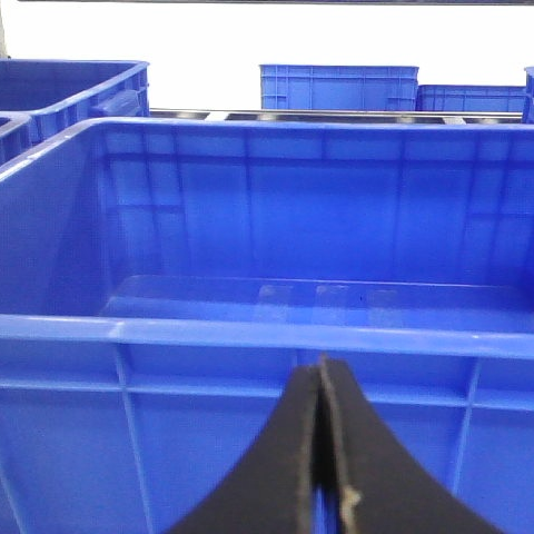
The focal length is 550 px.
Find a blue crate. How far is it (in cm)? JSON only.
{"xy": [288, 86], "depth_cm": 151.5}
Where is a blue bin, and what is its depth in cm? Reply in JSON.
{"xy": [29, 83], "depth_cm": 81.3}
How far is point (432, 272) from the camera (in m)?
0.538
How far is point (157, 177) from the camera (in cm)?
51.2
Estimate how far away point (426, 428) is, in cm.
22.5
